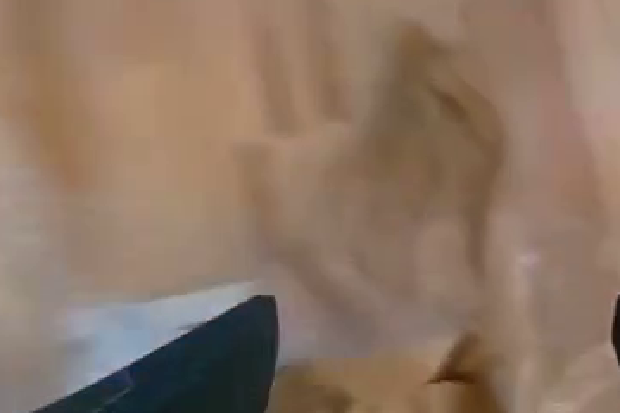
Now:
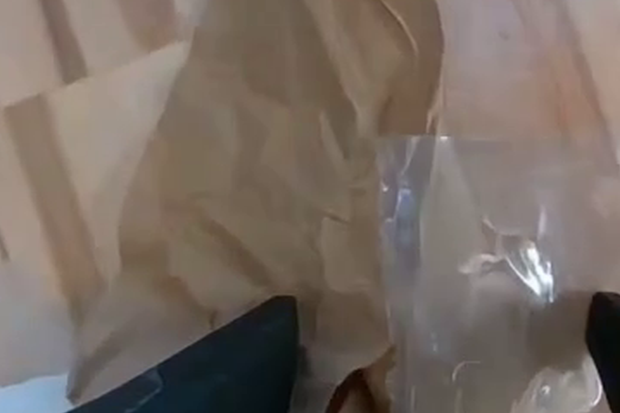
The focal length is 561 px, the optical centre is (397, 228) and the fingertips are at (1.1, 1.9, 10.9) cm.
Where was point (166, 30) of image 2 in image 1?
[336, 112]
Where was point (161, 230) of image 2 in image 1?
[312, 238]
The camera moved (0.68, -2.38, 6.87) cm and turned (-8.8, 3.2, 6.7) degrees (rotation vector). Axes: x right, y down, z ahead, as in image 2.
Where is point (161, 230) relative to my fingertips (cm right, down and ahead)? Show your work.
Match in image 1: (312, 238)
Lens distortion: small
Corrected for the turn = (312, 238) rotated by (8.8, -3.2, -6.7) degrees = (276, 163)
Parallax in x = 276 − 161 = 115 px
Pixels from centre = 276 − 397 = -121 px
Depth = (focal length × move right − pixels from centre × move ahead) / parallax = (561 × 0.68 − (-121) × 6.87) / 115 = (381.48 − (-831.27)) / 115 = 1212.75 / 115 = 10.5 cm
Right of the camera = (x − centre x) × depth / focal length = (161 − 397) × 10.5 / 561 = -4.4 cm
Down from the camera = (y − centre y) × depth / focal length = (230 − 228) × 10.5 / 561 = 0.0 cm
From the fingertips = (right, down, depth) − fingertips = (-4.4, 0.0, 10.5) − (1.1, 1.9, 10.9) = (-5.5, -1.9, -0.4) cm
Between the fingers? no
